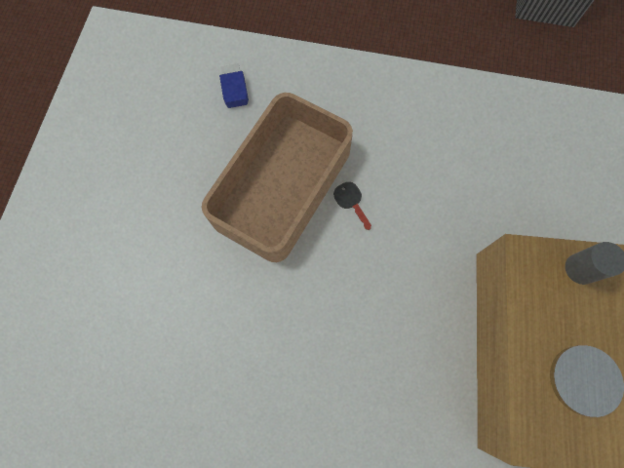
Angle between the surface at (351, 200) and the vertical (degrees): 89 degrees
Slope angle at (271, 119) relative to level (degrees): 89 degrees
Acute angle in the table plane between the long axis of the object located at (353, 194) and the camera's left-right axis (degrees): 60 degrees
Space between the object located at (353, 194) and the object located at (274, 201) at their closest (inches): 0.2 inches
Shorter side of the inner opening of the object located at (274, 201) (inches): 3.1 inches
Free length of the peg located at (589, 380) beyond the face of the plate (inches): 0.3 inches
